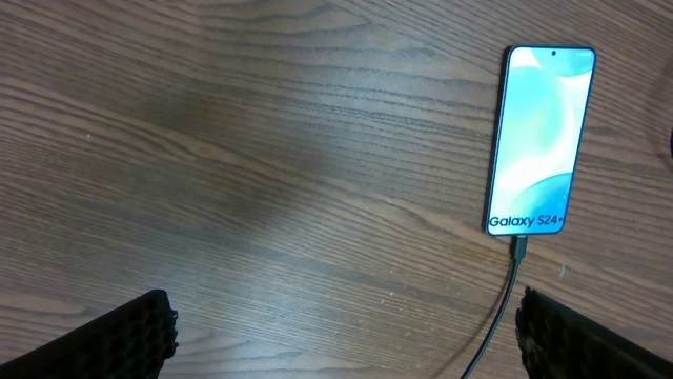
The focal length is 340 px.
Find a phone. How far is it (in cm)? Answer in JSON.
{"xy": [548, 77], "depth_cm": 27.0}
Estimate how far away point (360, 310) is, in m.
0.312
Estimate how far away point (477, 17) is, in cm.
26.0
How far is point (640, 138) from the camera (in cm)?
30.5
